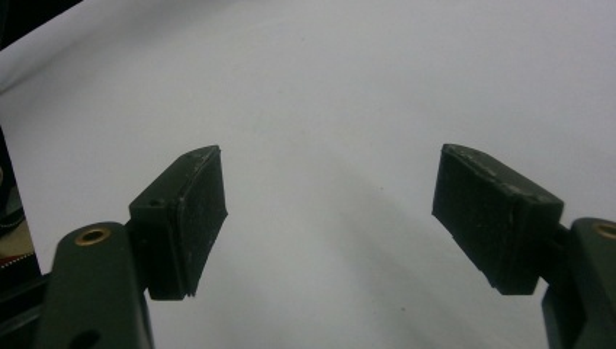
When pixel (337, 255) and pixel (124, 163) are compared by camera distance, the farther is pixel (124, 163).
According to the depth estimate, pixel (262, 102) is 0.242 m from the camera.
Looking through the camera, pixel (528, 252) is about 0.072 m away.
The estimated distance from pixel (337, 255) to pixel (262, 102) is 0.135 m.
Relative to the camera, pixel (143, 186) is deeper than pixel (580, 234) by 0.161 m.
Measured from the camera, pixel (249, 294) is 0.164 m away.
